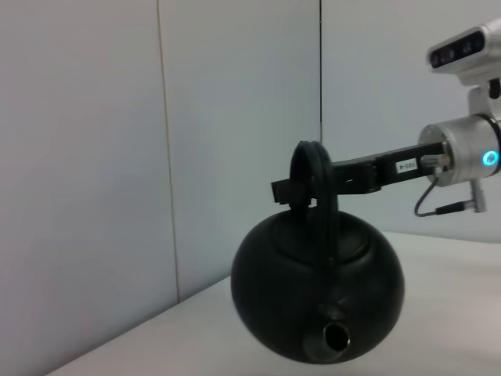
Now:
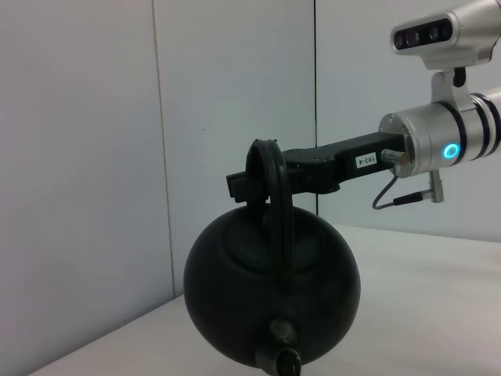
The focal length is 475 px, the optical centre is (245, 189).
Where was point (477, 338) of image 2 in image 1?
[492, 346]
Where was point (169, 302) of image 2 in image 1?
[174, 307]
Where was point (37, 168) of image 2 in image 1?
[39, 172]
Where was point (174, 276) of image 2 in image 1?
[178, 280]
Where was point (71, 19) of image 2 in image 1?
[74, 18]
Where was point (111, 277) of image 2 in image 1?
[115, 282]
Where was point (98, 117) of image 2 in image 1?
[101, 119]
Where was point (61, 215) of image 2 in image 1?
[64, 220]
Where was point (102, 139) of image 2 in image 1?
[106, 141]
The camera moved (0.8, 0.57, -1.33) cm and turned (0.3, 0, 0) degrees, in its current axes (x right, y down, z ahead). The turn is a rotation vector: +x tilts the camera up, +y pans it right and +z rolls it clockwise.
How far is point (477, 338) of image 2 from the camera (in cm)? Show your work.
Same point in image 1: (492, 346)
Lens distortion: small
With the camera's turn undone = (492, 346) rotated by (-0.3, 0, 0) degrees = (492, 349)
Parallax in x = 492 - 477 = 15 px
Pixels from centre = 492 - 245 = 247 px
Depth = (focal length * move right - pixels from centre * move ahead) / parallax = (475 * 0.8 - 247 * (-1.33)) / 15 = (380 - (-328.51)) / 15 = 708.51 / 15 = 47.2 cm
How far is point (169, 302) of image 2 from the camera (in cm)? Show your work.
Same point in image 1: (174, 307)
Lens distortion: small
With the camera's turn undone = (174, 307) rotated by (-0.3, 0, 0) degrees = (174, 310)
Parallax in y = 310 - 302 = 8 px, too small to triangulate
Depth ≈ 59.9 cm
